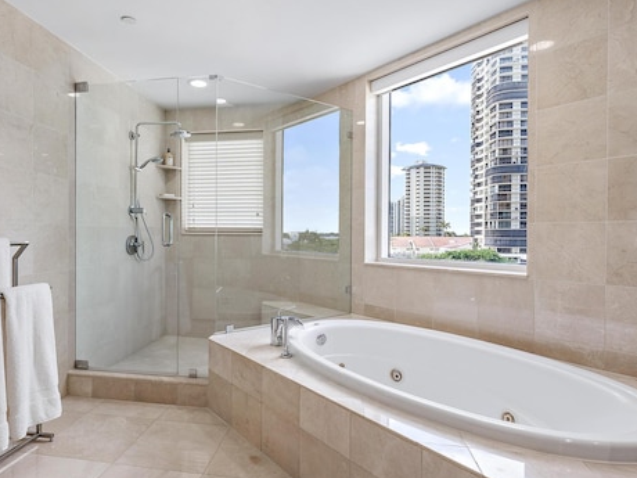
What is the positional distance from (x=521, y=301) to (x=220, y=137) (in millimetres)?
2055

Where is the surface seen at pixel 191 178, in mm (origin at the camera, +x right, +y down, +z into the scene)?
(-894, -428, 2686)

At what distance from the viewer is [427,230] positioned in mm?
2833

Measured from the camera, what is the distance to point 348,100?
3124 millimetres

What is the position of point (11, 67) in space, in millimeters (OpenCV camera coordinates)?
(-1611, -904, 1895)

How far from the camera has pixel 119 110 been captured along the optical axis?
256cm

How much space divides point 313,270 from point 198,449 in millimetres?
1459

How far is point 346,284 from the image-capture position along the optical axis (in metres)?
3.08

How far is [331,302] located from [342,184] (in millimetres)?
903

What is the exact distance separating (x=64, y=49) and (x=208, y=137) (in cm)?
102

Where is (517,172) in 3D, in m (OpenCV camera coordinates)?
(1.09, -0.37, 2.36)

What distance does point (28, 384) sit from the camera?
1.57 meters

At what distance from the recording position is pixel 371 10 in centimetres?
211

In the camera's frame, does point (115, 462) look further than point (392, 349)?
No

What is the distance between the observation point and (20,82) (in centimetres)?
195

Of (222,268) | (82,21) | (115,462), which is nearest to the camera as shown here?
(115,462)

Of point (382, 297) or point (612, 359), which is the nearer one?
point (612, 359)

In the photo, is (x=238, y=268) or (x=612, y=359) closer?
(x=612, y=359)

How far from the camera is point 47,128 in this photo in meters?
2.17

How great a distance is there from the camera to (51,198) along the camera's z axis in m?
2.21

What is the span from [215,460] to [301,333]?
0.80 metres

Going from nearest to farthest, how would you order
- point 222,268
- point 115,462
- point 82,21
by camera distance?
1. point 115,462
2. point 82,21
3. point 222,268

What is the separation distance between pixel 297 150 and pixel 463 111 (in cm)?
112
